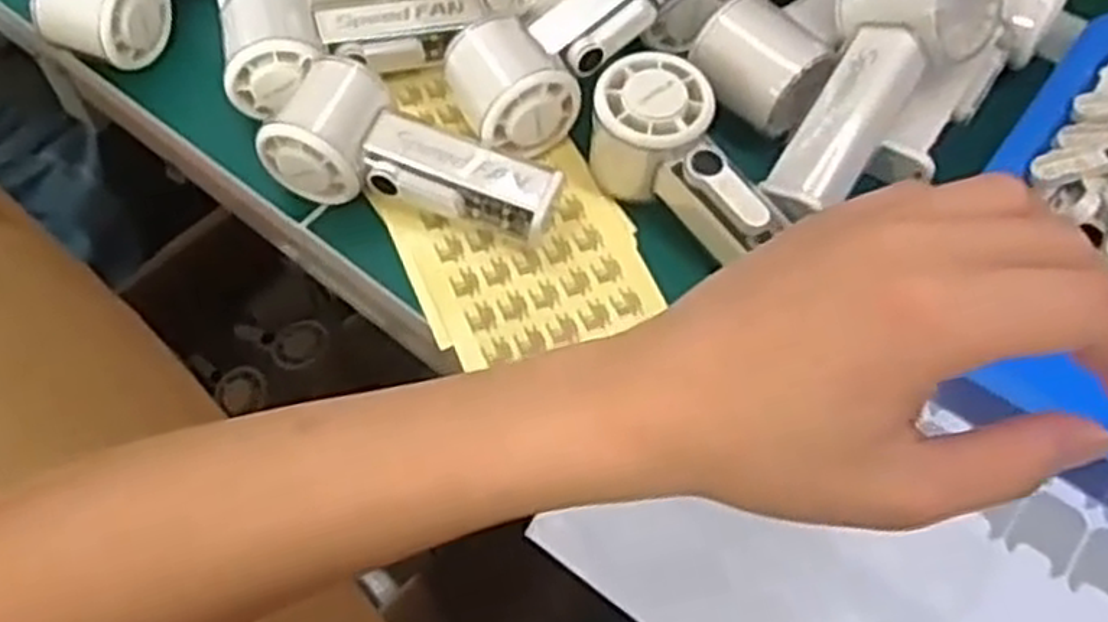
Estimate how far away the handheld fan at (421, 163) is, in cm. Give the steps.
Endpoints: (286, 97), (534, 235)
Actual size ≈ 14.6 cm
Size in the image = √((534 − 286)² + (235 − 97)²) = 284 px
Focal length ≈ 980 px
Distance from the camera = focal length × actual size ÷ size in the image = 980 × 14.6 ÷ 284 = 50.4 cm
